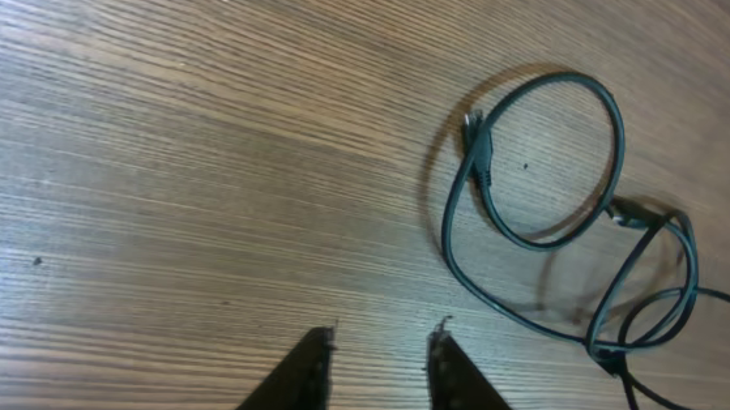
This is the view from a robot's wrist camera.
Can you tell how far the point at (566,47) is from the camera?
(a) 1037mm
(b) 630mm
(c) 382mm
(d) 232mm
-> (d) 232mm
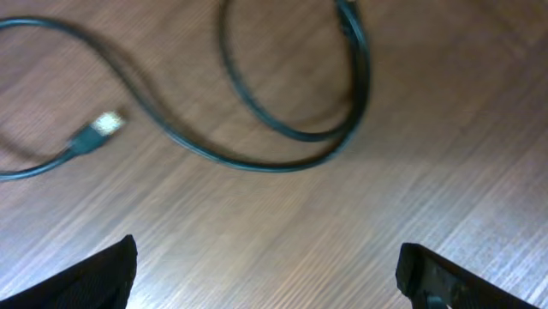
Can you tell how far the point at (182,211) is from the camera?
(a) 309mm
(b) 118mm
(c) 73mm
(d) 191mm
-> (d) 191mm
